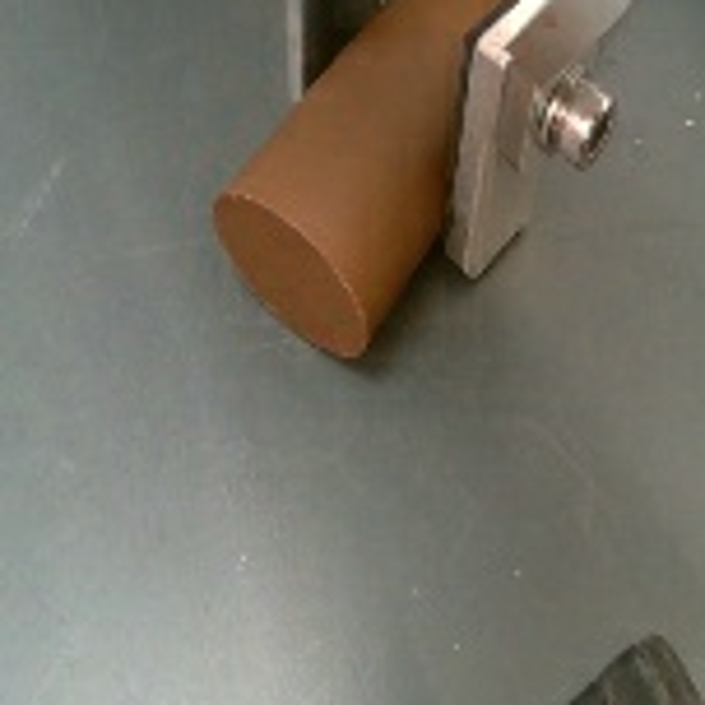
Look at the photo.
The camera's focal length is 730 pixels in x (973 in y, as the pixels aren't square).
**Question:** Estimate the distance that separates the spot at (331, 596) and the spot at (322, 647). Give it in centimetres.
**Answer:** 0.6 centimetres

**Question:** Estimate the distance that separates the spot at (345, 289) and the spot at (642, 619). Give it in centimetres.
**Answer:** 6.0 centimetres

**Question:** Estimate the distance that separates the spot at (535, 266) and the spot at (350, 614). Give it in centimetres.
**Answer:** 6.3 centimetres

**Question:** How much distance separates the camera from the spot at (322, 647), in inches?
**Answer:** 4.4 inches

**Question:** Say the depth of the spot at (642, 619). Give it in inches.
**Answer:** 4.4 inches

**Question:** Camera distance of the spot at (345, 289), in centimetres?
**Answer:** 12.1 centimetres

